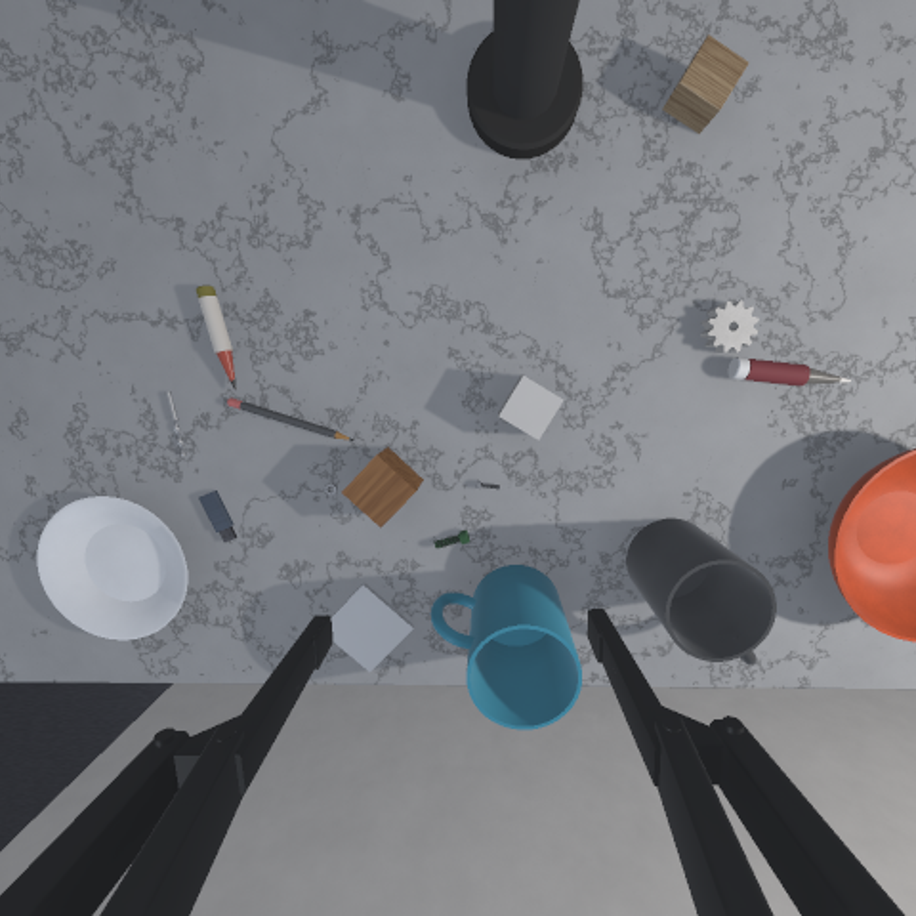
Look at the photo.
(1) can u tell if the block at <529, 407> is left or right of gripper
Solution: right
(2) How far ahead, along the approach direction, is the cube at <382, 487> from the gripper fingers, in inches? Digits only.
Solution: 8.5
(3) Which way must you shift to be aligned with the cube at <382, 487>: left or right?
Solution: left
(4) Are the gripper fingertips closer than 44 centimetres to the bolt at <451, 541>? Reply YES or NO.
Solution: YES
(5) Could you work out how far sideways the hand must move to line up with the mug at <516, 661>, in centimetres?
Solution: 4.1 right
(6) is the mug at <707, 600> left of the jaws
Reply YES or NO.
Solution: NO
